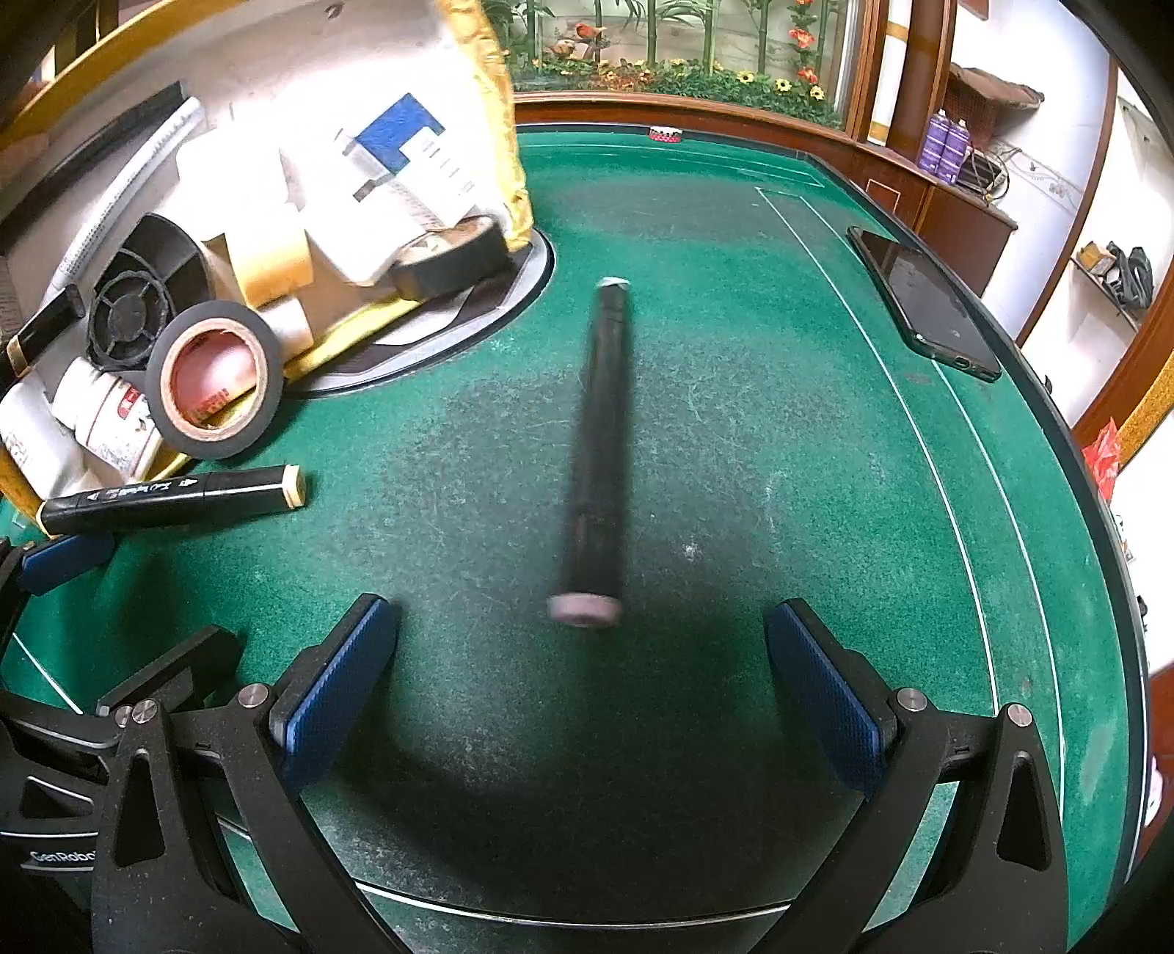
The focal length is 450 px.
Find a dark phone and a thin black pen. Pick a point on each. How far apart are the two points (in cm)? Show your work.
Dark phone: pixel (924, 301), depth ≈ 21.2 cm
Thin black pen: pixel (599, 448), depth ≈ 14.7 cm
Gap in the image plane ≈ 24.1 cm
Depth gap = 21.2 − 14.7 = 6.5 cm
Straight-line distance = √(gap in the image plane² + depth gap²) = √(24.1² + 6.5²) = 25.0 cm
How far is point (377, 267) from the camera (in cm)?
15.9
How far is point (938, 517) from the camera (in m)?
0.133
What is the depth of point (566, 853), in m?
0.080
